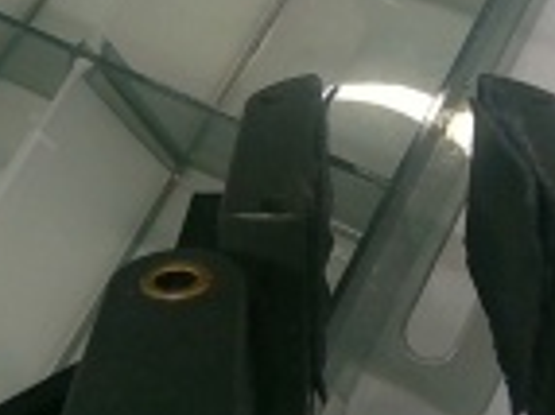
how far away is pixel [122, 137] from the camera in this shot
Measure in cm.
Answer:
approx. 13.5 cm
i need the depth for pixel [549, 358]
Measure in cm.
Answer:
approx. 7.7 cm
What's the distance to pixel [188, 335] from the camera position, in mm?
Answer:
approx. 67 mm
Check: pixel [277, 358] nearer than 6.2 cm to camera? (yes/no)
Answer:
no
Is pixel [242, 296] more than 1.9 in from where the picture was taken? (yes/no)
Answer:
yes
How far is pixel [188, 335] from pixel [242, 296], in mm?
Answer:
approx. 6 mm
